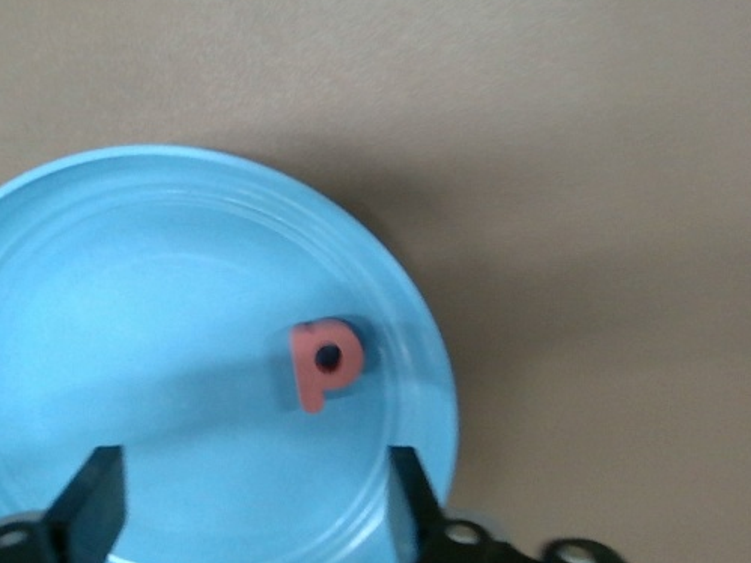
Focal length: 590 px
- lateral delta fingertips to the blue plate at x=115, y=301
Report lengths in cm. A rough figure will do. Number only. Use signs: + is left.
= 5
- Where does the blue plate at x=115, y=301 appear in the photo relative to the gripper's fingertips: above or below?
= above
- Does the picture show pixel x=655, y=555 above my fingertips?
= no
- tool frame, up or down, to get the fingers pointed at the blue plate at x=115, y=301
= up
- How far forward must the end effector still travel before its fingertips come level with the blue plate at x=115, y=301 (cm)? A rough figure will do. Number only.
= 5
